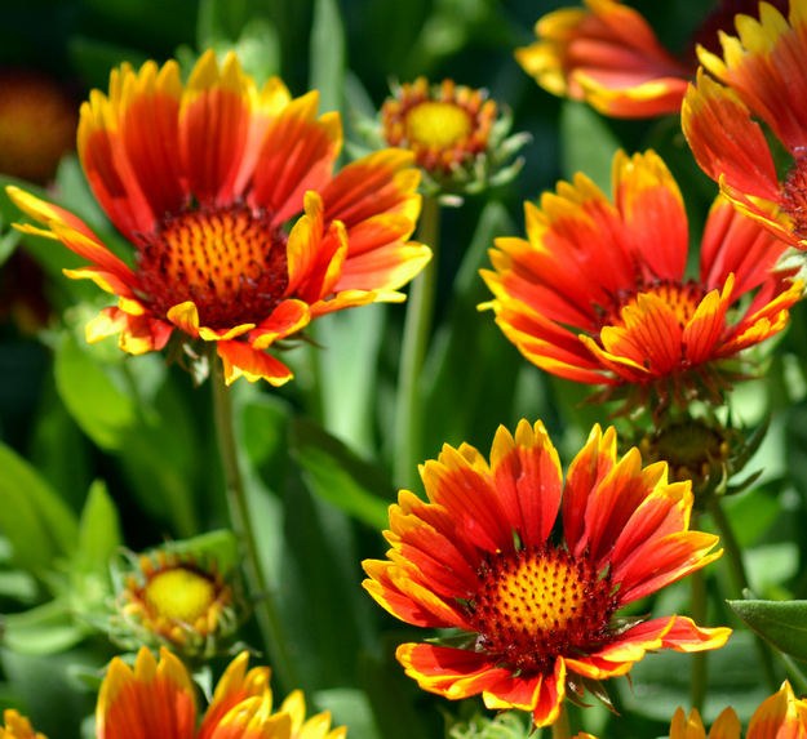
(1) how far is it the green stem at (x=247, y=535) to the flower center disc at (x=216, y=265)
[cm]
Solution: 4.5 cm or so.
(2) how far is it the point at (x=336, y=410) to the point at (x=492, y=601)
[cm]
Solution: 11.2 cm or so.
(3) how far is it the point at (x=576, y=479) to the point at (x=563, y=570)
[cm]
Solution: 1.4 cm or so.
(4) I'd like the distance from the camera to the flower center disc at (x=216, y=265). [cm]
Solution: I'd say 25.8 cm.
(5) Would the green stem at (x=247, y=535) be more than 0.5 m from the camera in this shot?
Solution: No.
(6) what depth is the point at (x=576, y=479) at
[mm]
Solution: Estimated at 228 mm.
